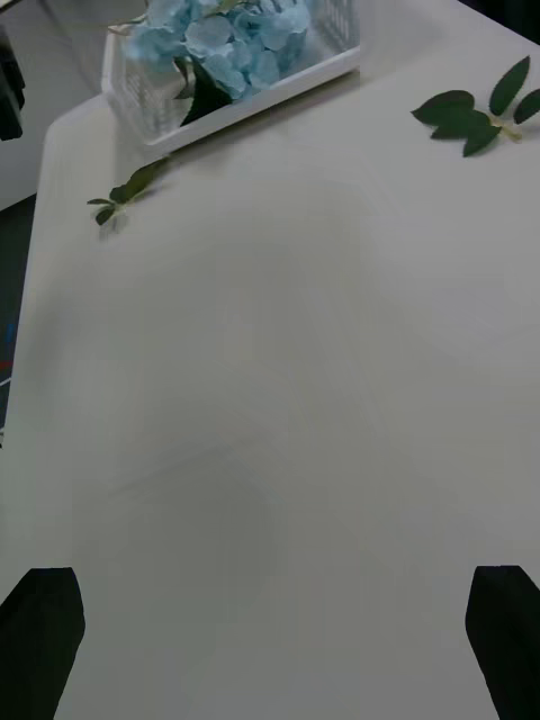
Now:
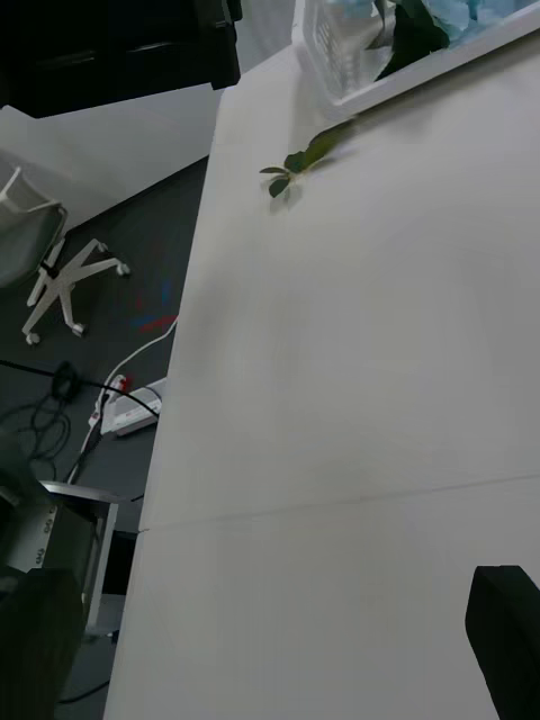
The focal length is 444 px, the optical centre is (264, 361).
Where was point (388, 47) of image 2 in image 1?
[192, 99]
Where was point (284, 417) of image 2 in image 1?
[123, 411]
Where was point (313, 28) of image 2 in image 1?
[122, 79]
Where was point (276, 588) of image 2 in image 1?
[127, 551]
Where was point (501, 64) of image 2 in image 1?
[276, 118]
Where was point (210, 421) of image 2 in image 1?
[56, 428]
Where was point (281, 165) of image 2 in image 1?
[107, 197]
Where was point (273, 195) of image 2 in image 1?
[100, 223]
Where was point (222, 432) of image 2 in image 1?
[68, 435]
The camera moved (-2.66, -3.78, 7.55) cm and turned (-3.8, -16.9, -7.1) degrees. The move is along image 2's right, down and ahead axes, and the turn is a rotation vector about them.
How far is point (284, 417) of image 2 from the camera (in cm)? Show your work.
Match in image 1: (123, 411)
Lens distortion: small
Without the rotation = (123, 411) rotated by (3.8, 16.9, 7.1) degrees = (255, 371)
Parallax in y = 371 − 417 = -46 px
Pixels from centre = 371 − 361 = 10 px
Depth = (focal length × move down − pixels from centre × move ahead) ÷ parallax = (444 × (-3.78) − 10 × 7.55) ÷ (-46) = (-1678.32 − 75.5) ÷ (-46) = -1753.82 ÷ (-46) = 38.1 cm
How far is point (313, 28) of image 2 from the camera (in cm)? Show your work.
Match in image 1: (122, 79)
Lens distortion: too large to triangulate
Estimated depth ≈ 56.3 cm
